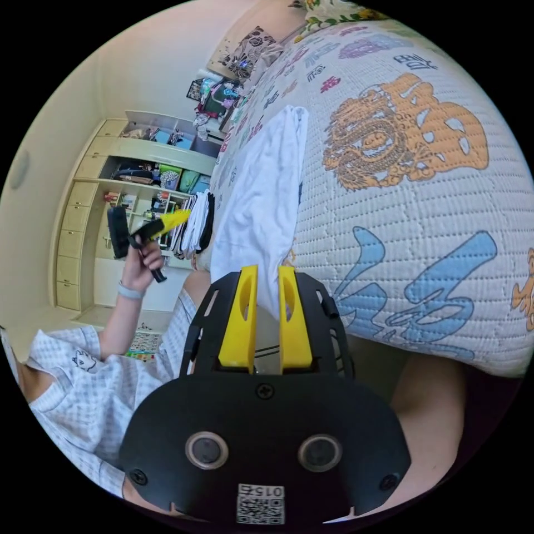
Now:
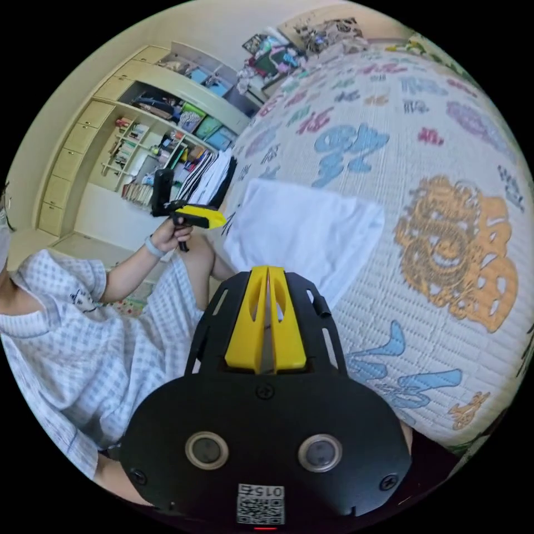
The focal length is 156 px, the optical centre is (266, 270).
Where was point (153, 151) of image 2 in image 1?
[147, 215]
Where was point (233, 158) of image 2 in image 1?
[209, 193]
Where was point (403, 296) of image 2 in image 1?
[352, 202]
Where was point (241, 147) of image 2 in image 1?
[214, 183]
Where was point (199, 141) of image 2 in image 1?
[184, 195]
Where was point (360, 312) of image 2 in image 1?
[320, 242]
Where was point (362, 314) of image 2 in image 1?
[323, 242]
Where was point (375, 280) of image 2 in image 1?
[322, 208]
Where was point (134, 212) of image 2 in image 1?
hidden
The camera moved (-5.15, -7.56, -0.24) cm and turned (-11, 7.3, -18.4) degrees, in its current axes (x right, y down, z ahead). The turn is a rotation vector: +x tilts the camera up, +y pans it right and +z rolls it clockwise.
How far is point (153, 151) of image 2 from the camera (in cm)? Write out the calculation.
Match in image 1: (147, 215)
Lens distortion: too large to triangulate
Estimated depth ≈ 143.1 cm
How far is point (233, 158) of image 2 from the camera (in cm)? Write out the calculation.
Match in image 1: (209, 193)
Lens distortion: too large to triangulate
Estimated depth ≈ 47.7 cm
